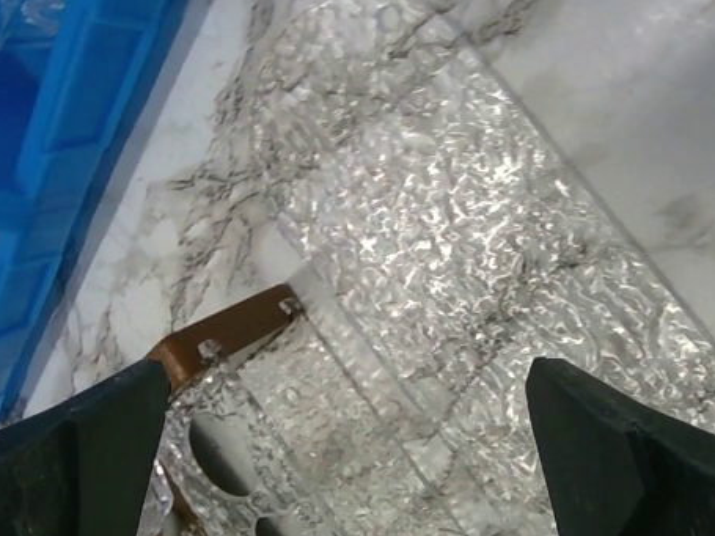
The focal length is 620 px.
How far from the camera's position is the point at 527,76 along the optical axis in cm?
21.4

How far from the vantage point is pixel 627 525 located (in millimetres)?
91

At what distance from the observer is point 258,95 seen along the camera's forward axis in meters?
0.276

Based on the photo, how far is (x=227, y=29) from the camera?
27.7 cm

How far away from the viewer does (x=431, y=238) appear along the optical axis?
25.0cm

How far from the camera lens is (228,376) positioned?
0.241m

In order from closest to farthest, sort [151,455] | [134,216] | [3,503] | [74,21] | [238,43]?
[3,503], [151,455], [74,21], [238,43], [134,216]

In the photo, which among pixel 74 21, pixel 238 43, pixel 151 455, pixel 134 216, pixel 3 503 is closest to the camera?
pixel 3 503

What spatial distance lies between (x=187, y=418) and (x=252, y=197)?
4.16 inches

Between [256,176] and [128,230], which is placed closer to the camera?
[256,176]

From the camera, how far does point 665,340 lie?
21.3cm

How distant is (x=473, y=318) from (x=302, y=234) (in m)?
0.087

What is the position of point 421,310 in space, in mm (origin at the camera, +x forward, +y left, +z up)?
(262, -27, -18)

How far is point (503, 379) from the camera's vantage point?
9.85 inches

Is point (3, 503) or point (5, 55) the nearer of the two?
point (3, 503)

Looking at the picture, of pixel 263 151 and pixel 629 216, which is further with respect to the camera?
pixel 263 151

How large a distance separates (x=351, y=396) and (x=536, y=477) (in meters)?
0.090

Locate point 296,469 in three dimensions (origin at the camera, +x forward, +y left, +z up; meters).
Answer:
(0.236, 0.024, -0.077)

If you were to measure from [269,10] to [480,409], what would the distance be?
190 millimetres

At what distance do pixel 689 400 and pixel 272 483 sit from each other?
0.522 ft

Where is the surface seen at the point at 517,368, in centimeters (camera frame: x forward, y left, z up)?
(24.6, -6.5, -4.1)

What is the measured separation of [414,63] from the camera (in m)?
0.235
